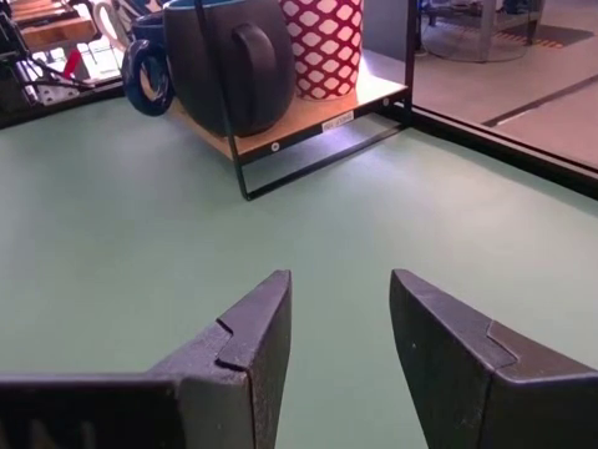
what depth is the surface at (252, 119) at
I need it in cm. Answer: 31.7 cm.
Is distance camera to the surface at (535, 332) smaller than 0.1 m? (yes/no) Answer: No.
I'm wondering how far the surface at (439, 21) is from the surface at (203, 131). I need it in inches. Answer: 130.4 in.
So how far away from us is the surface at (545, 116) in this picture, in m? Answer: 1.715 m.
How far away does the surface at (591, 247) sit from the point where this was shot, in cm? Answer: 25.2 cm.
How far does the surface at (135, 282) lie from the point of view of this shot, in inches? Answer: 11.3 in.
